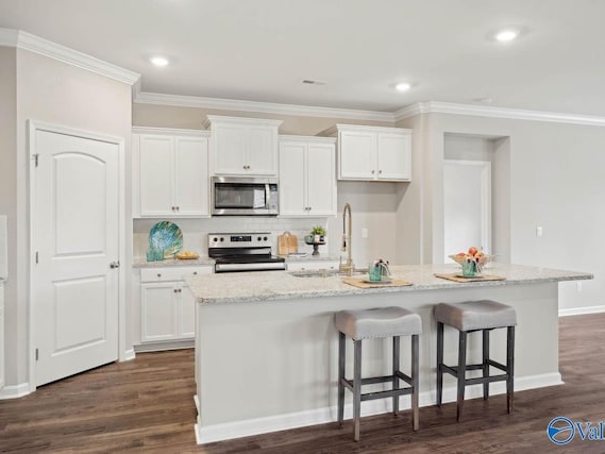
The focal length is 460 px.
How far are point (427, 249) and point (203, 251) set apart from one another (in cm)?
257

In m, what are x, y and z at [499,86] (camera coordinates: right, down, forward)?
(1.99, -1.42, 4.63)

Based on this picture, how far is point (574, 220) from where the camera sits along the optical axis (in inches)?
240

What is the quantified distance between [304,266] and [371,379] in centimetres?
219

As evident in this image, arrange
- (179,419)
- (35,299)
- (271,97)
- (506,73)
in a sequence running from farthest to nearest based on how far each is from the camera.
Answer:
(271,97)
(506,73)
(35,299)
(179,419)

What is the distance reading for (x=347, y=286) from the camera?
2.86 meters

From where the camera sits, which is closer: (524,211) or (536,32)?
(536,32)

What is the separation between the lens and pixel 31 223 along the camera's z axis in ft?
11.4

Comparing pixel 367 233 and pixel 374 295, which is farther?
pixel 367 233

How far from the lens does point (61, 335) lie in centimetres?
371

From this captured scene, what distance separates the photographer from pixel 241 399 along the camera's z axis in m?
2.78

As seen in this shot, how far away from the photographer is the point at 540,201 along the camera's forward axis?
19.3 feet

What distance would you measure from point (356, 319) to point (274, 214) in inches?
100

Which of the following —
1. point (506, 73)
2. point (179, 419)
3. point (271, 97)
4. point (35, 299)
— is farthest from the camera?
point (271, 97)

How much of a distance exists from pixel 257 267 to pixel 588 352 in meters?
3.30

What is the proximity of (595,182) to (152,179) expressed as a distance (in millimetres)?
5687

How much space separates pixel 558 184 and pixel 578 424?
3951 mm

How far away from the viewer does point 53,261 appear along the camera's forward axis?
12.0ft

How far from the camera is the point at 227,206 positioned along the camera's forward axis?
4.89 meters

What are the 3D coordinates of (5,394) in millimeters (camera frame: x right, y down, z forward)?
(-2148, 1217, 3374)

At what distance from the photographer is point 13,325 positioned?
3.39 m

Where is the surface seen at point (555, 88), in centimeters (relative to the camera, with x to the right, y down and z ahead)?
(261, -143, 471)

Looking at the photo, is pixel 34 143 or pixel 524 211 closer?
pixel 34 143
